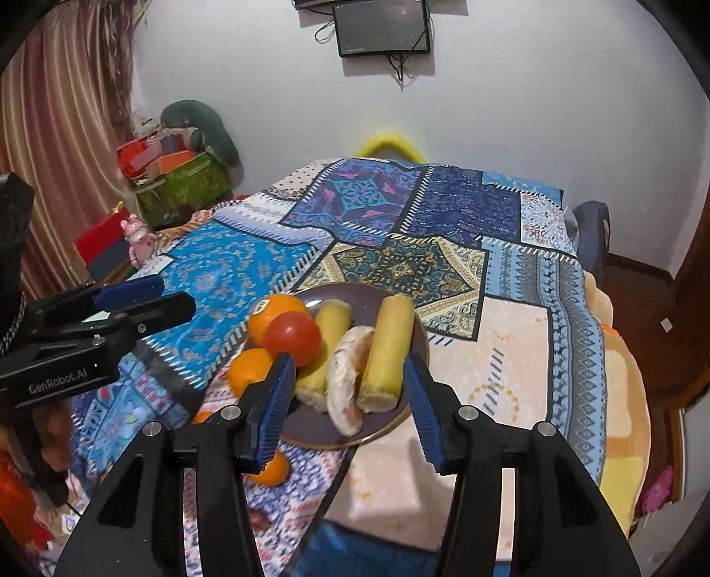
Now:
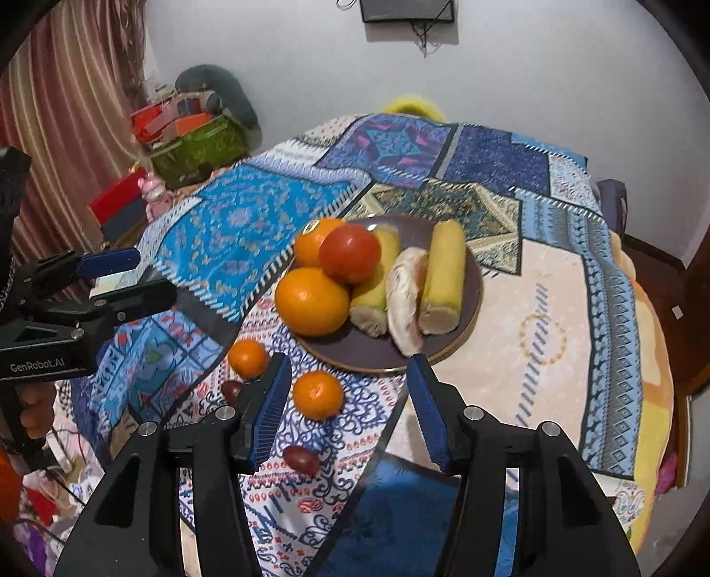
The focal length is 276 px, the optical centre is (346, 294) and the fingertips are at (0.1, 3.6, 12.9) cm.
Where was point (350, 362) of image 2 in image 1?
[296, 436]
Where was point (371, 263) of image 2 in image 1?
[310, 350]
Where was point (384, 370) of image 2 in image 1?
[326, 446]
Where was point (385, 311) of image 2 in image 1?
[325, 394]
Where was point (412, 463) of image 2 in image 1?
[349, 528]
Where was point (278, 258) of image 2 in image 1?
[237, 329]
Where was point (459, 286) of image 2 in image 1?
[399, 367]
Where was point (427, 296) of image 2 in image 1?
[365, 380]
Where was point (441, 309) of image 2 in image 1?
[376, 395]
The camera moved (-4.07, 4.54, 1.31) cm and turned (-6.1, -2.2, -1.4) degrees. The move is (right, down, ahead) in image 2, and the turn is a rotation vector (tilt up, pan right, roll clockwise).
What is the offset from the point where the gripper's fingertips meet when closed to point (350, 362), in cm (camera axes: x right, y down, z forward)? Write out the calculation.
Same point in image 1: (296, 436)
Lens distortion: too large to triangulate
Depth by eye ≈ 21.0 cm
Right of the camera = (x - centre x) · depth / focal length = (350 - 346) · 21.0 / 276 = 0.3 cm
Down from the camera = (y - centre y) · depth / focal length = (362 - 294) · 21.0 / 276 = 5.2 cm
From the fingertips = (right, down, depth) - fingertips = (0.3, 5.2, 21.0) - (0.1, 3.6, 12.9) = (0.2, 1.6, 8.1) cm
Between the fingers? no
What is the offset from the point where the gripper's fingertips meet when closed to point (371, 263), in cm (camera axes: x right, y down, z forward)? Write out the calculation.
Same point in image 1: (310, 350)
Lens distortion: small
With the camera's turn undone = (310, 350) rotated by (6.1, 2.2, 1.4) degrees = (320, 319)
Parallax in y = 319 - 263 = 56 px
Pixels from centre = 319 - 294 = 25 px
Depth = (focal length · move down - pixels from centre · move ahead) / parallax = (276 · 4.54 - 25 · 1.31) / 56 = (1253.04 - 32.75) / 56 = 1220.29 / 56 = 21.8 cm
Right of the camera = (x - centre x) · depth / focal length = (371 - 346) · 21.8 / 276 = 2.0 cm
Down from the camera = (y - centre y) · depth / focal length = (263 - 294) · 21.8 / 276 = -2.4 cm
From the fingertips = (right, down, depth) - fingertips = (2.0, -2.4, 21.8) - (0.1, 3.6, 12.9) = (1.9, -6.0, 8.9) cm
Between the fingers? no
